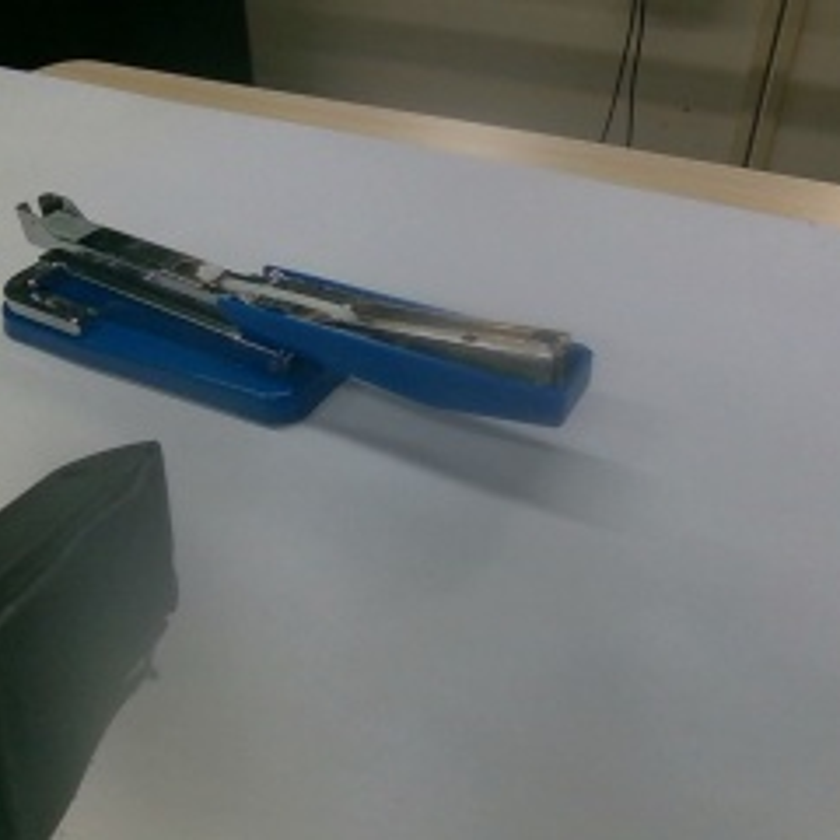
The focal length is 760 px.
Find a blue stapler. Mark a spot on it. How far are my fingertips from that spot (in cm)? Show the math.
Where the fingertips would meet: pixel (517, 463), depth: about 11.2 cm
Blue stapler: pixel (243, 341), depth: about 23.7 cm
Ahead = object depth - fingertip depth = 23.7 - 11.2 = 12.5 cm
Right of the fingertips: about -7.6 cm
Down from the fingertips: about -3.1 cm
Total distance = sqrt(ahead^2 + right^2 + down^2) = sqrt(12.5^2 + (-7.6)^2 + (-3.1)^2) = 15.0 cm
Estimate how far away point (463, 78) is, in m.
1.473
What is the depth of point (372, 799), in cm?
14.9
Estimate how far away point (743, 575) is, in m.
0.188
